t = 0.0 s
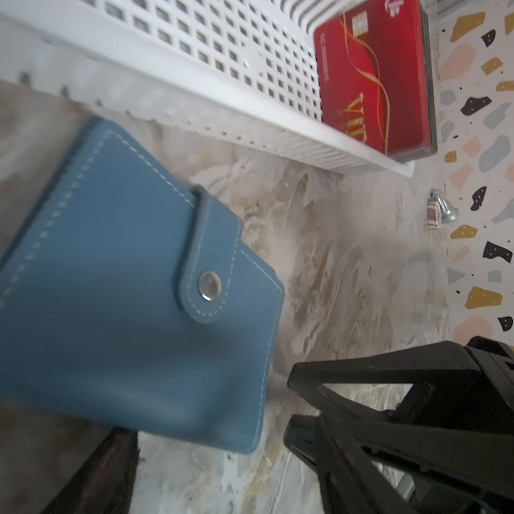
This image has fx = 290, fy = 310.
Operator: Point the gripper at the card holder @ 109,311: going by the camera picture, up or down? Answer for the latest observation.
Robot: up
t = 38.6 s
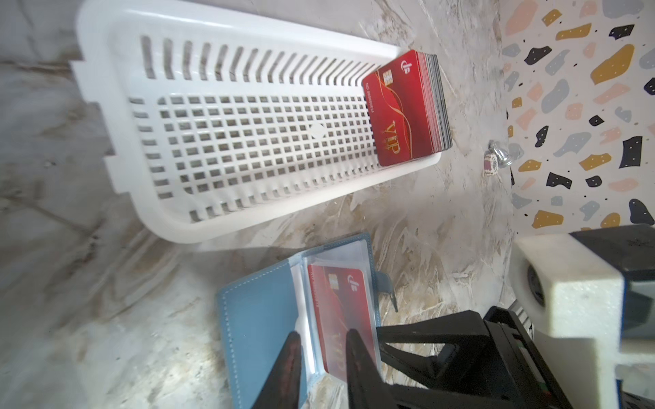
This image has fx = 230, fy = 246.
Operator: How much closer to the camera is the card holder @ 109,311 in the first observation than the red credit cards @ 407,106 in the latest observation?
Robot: 13.3 centimetres
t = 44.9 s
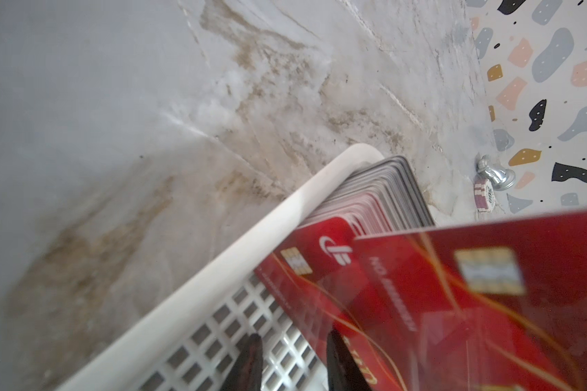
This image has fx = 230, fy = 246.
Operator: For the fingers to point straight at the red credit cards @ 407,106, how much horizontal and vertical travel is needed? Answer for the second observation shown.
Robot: 8.1 centimetres to the right and 7.7 centimetres up
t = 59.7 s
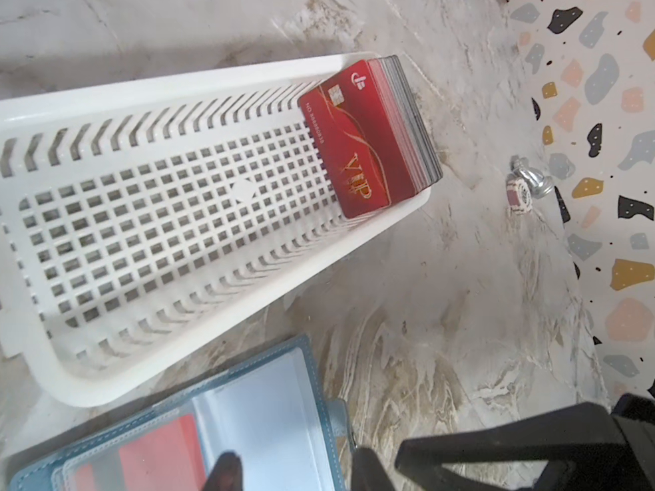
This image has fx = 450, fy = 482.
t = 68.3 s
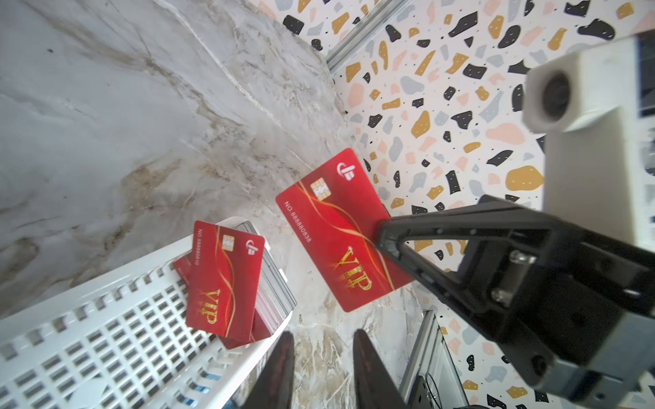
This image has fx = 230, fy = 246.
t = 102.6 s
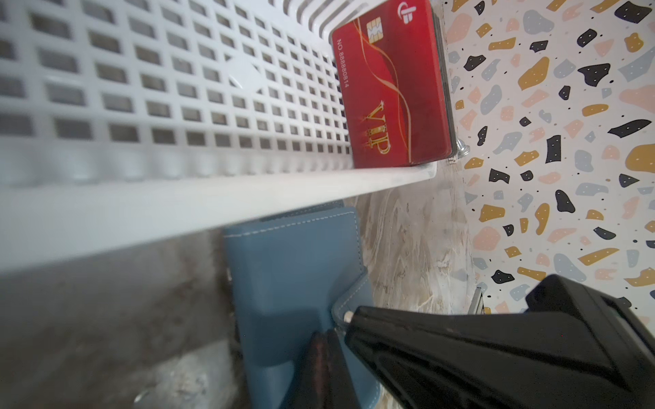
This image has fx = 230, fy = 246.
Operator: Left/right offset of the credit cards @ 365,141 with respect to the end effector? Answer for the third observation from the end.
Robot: 4.8 centimetres to the right
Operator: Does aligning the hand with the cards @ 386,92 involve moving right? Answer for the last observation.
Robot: yes
